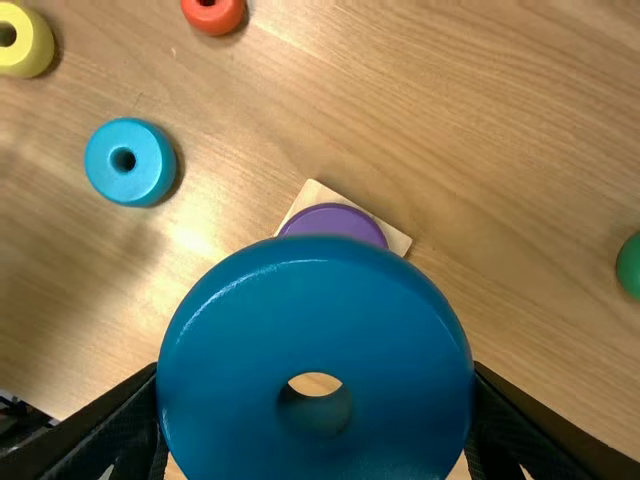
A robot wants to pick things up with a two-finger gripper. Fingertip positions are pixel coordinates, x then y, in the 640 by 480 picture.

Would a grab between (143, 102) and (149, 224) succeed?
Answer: Yes

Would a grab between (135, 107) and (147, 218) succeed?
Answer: Yes

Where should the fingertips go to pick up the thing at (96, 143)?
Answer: [[126, 219], [148, 107]]

